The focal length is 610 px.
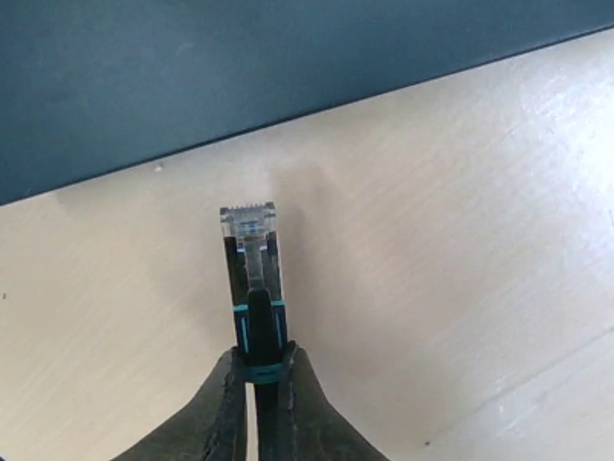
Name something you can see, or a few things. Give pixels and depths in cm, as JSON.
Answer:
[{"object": "plug", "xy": [251, 243], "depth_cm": 13.1}]

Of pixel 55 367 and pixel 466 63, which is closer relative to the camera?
pixel 466 63

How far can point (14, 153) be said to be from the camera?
0.129m

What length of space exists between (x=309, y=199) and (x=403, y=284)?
3.2cm

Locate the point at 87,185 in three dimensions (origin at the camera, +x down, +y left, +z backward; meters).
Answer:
(-0.011, 0.056, -0.155)

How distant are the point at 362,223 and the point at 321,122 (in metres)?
0.026

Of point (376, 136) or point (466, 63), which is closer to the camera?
point (466, 63)

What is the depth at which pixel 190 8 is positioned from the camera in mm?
116

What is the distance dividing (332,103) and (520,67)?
45 millimetres

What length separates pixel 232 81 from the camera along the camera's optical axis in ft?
0.393

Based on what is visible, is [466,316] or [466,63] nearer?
[466,63]

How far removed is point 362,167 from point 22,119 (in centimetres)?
7.6

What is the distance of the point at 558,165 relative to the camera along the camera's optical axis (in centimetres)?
14.0

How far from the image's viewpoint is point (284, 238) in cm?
15.3

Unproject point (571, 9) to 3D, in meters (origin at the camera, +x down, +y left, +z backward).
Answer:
(-0.038, -0.046, -0.110)

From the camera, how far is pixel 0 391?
0.593ft

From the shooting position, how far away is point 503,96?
13.7cm

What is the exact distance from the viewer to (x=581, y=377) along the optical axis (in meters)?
0.156
